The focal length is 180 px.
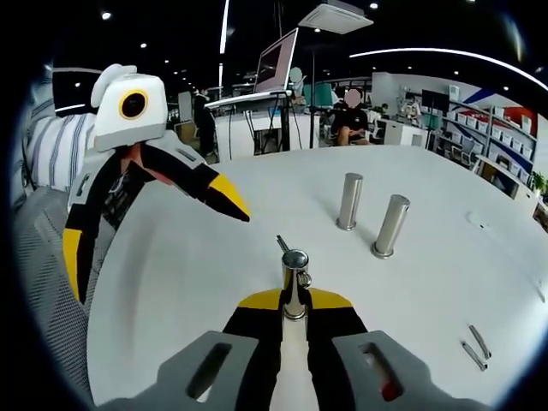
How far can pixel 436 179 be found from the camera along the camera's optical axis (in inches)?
13.83

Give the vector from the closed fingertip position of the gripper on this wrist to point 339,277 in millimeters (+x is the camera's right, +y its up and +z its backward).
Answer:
(43, 1, -23)

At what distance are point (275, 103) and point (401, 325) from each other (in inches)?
25.16

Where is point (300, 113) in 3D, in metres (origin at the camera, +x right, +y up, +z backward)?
(0.172, 1.107, -1.887)

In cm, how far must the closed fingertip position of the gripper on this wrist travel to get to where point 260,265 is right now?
4.8

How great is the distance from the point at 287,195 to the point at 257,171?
123mm

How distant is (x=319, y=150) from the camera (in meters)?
0.509

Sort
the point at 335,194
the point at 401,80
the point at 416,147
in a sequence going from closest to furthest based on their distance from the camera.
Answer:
the point at 335,194 → the point at 416,147 → the point at 401,80

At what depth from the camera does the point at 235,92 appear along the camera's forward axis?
3.863 metres

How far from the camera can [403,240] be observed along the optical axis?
0.181 m

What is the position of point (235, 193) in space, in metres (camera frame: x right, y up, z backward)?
(-0.045, 0.014, -0.157)

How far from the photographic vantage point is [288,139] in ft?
2.423

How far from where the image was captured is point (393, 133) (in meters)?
2.691

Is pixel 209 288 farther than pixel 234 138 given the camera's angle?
No

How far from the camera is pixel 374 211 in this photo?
23.6 centimetres

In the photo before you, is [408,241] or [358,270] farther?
[408,241]

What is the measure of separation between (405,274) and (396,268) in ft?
0.038

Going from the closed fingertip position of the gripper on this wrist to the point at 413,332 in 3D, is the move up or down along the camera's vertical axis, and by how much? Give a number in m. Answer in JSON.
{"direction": "down", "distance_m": 0.035}

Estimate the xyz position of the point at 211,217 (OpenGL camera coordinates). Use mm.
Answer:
(-101, -11, -233)

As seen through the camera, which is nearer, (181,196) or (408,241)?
(408,241)

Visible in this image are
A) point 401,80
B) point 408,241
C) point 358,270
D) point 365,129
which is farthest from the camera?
point 401,80

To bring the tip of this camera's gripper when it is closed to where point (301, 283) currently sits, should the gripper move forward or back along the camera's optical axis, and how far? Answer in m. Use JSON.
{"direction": "back", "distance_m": 0.036}

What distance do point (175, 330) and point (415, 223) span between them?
298 millimetres

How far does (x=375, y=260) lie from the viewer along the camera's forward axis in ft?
0.528

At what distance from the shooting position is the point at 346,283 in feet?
0.465

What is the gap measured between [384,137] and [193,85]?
15.271 feet

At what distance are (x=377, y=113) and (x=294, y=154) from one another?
11.500 ft
